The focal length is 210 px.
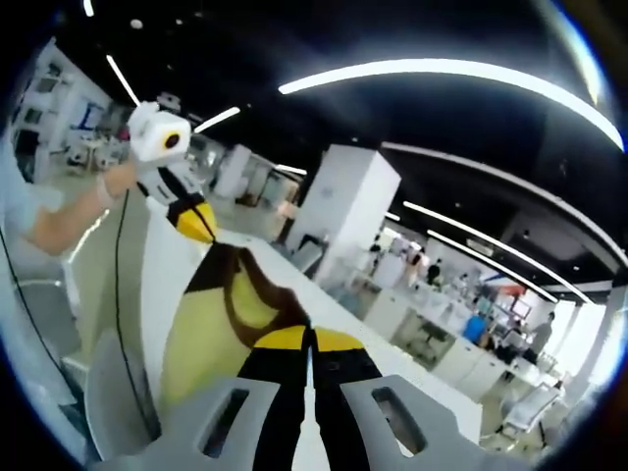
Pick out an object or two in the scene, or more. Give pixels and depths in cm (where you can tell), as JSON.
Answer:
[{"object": "garment", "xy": [210, 314]}, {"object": "table", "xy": [171, 275], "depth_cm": 78.1}]

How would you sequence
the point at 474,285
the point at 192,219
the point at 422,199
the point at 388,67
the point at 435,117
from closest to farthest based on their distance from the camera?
the point at 192,219
the point at 388,67
the point at 435,117
the point at 422,199
the point at 474,285

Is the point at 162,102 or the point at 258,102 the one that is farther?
the point at 162,102

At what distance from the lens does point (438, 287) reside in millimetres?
4611

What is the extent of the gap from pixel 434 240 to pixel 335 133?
6.84 m

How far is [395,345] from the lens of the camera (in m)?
2.90

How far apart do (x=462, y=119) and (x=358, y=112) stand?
1.45 meters

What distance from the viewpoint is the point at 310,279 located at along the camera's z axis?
327.9 cm

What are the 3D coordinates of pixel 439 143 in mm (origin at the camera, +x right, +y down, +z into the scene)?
(1722, -1241, 2204)

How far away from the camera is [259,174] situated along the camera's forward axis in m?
7.91

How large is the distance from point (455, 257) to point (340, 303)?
6.94 metres

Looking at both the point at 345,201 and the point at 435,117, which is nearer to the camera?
the point at 435,117

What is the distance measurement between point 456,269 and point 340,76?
27.432 ft

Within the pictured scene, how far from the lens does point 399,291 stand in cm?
258.8

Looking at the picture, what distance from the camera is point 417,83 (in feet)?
4.73

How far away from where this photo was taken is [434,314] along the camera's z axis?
2.01 m

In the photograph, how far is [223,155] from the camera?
718.2cm

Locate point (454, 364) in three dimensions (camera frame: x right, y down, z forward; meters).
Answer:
(1.606, 1.428, 1.569)
